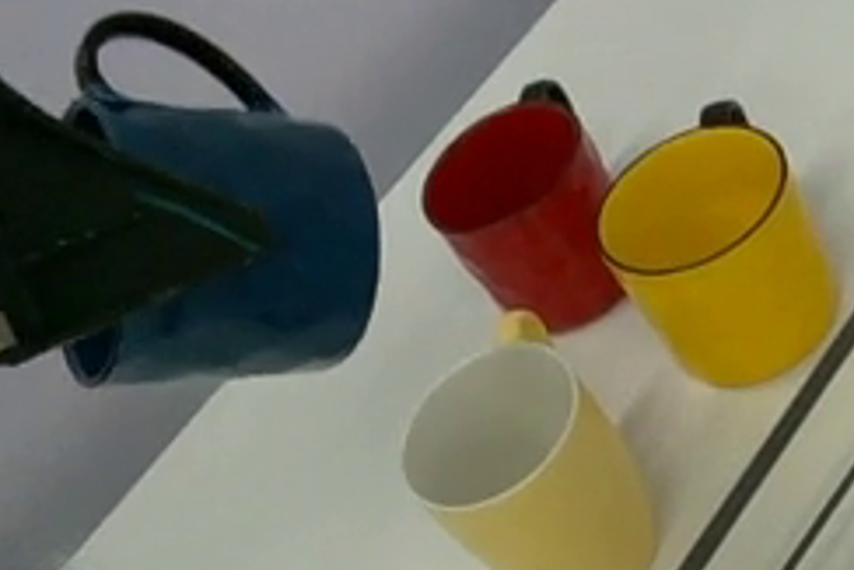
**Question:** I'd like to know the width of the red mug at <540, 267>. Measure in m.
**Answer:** 0.079 meters

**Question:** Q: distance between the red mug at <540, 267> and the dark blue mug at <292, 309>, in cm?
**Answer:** 26.3 centimeters

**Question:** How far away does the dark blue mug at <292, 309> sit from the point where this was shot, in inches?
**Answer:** 16.4 inches

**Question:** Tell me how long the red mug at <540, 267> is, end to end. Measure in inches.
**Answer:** 4.7 inches

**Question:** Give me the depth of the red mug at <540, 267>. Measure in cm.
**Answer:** 66.4 centimeters

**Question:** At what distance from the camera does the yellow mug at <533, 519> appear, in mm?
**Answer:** 522 millimeters

